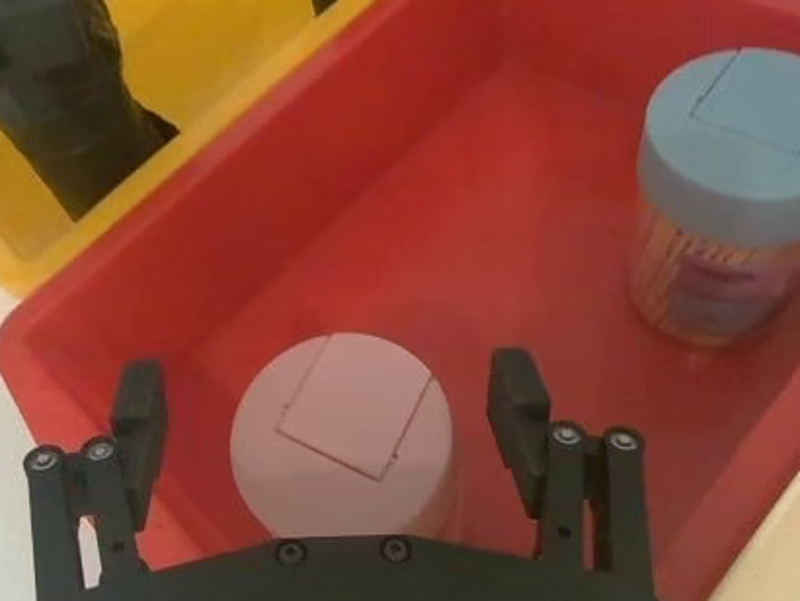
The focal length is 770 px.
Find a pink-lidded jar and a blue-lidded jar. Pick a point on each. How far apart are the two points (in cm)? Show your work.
Pink-lidded jar: at (342, 469), depth ≈ 16.8 cm
Blue-lidded jar: at (748, 186), depth ≈ 17.5 cm
Offset in the image plane ≈ 11.3 cm
Depth offset = 17.5 − 16.8 = 0.7 cm
Total distance = √(offset in the image plane² + depth offset²) = √(11.3² + 0.7²) = 11.3 cm
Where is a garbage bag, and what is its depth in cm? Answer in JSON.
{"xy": [67, 90], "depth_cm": 23.2}
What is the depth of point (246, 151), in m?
0.251
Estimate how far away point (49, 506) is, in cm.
14.0
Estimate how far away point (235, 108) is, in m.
0.256
